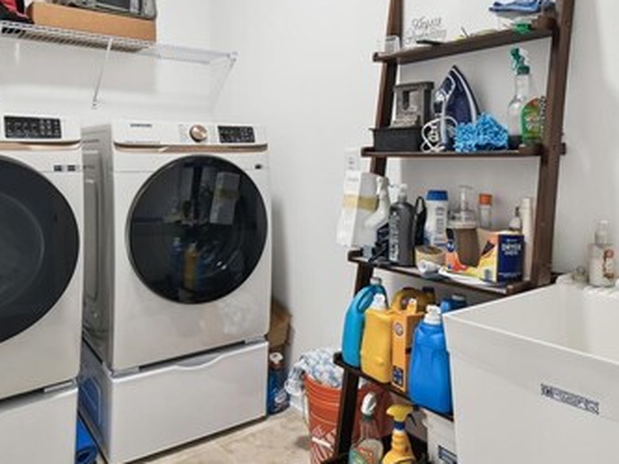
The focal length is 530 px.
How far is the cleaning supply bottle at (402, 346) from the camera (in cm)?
153.8
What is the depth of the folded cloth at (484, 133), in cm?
150.6
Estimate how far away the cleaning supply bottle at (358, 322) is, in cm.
170.1
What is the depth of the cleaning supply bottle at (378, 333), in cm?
159.3
